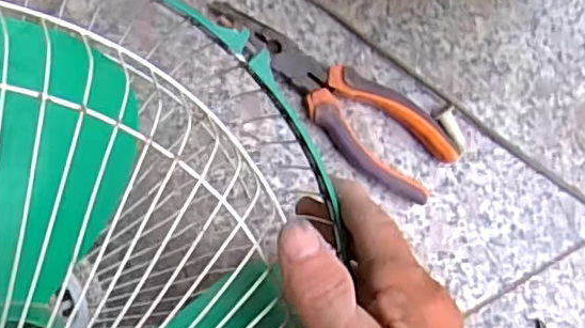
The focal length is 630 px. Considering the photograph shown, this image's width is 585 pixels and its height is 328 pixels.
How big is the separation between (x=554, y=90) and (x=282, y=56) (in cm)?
19.0

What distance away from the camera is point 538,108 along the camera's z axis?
0.425 meters

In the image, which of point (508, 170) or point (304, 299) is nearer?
point (304, 299)

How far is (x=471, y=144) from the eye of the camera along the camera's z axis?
1.384ft

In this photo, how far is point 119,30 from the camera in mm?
403

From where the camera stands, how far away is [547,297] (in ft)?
1.406

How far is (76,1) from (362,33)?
18.2 cm

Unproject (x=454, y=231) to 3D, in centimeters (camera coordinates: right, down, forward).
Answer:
(11.0, 4.6, 42.4)

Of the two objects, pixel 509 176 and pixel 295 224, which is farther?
pixel 509 176

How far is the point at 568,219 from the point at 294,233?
0.269 metres

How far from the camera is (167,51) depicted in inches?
15.85

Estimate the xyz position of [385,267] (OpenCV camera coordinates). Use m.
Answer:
(0.038, 0.042, 0.253)

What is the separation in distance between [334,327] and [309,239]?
0.034 m

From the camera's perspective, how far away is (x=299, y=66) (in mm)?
397

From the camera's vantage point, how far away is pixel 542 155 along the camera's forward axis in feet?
1.397

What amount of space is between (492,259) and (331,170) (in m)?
0.127

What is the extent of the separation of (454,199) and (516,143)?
0.188 feet

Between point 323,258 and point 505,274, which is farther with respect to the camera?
point 505,274

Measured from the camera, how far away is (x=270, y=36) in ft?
1.306

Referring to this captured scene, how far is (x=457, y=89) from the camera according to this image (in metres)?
0.421

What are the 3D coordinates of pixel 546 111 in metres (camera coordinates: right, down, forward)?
(0.174, -0.036, 0.425)
